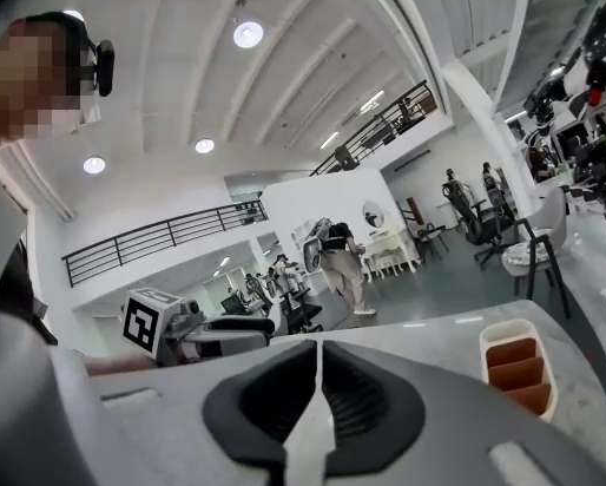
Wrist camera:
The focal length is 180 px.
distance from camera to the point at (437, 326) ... 41.0 centimeters
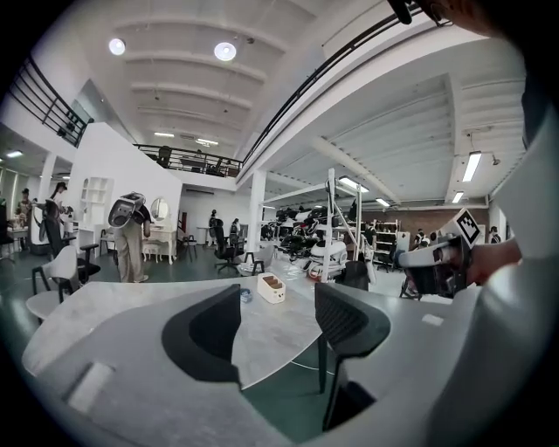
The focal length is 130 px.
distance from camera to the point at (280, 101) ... 342.7 centimeters
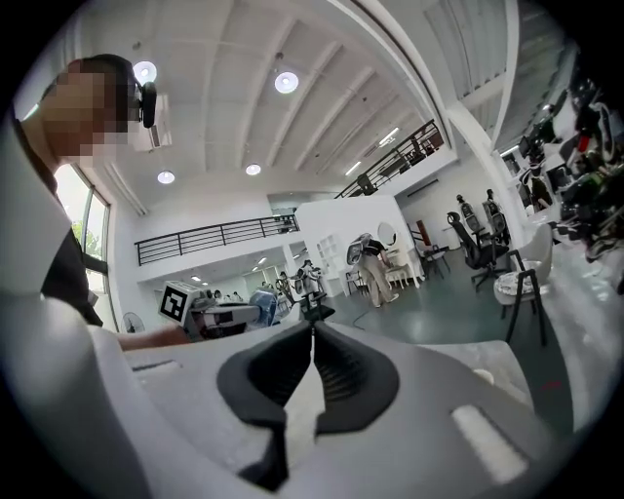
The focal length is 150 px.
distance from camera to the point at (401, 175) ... 392.4 centimeters
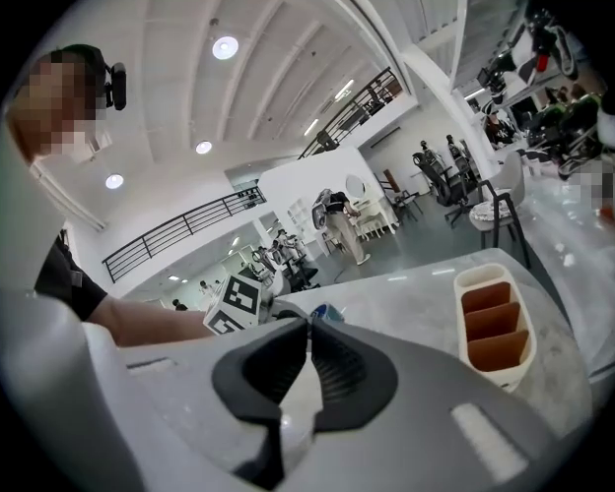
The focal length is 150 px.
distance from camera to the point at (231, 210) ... 513.6 centimeters
